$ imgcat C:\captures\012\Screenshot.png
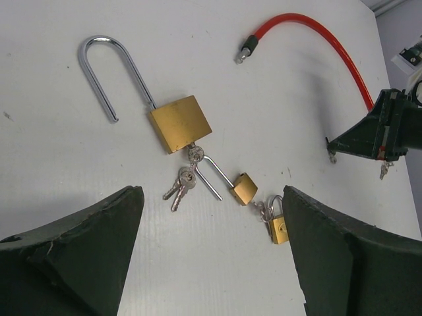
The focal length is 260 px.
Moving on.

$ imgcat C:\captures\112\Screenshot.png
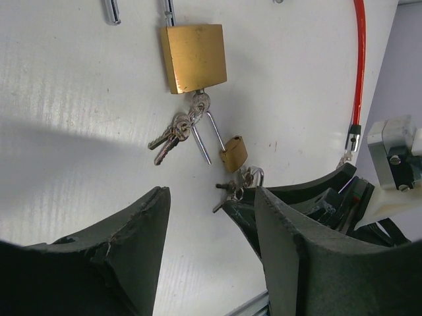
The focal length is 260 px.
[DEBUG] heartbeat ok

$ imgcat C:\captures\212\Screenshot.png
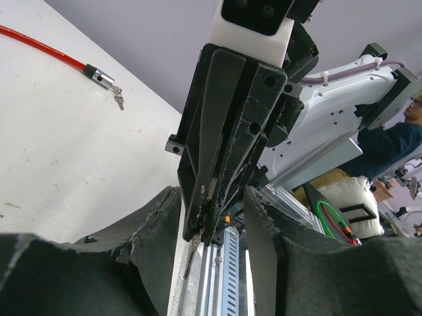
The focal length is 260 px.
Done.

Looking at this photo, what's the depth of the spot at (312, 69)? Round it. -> About 68 cm
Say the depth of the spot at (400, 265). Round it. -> About 3 cm
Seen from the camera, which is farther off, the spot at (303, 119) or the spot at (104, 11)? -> The spot at (104, 11)
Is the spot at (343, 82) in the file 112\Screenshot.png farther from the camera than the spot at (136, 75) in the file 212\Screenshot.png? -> No
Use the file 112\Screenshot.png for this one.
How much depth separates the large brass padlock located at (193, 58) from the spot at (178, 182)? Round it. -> About 4 cm
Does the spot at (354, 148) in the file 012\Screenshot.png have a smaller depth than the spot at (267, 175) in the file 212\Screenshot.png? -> Yes
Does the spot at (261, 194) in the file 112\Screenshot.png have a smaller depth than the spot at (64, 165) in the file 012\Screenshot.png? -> Yes
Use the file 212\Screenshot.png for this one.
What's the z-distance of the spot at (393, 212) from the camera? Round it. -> About 255 cm
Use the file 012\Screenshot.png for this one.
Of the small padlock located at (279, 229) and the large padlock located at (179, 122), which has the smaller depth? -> The large padlock
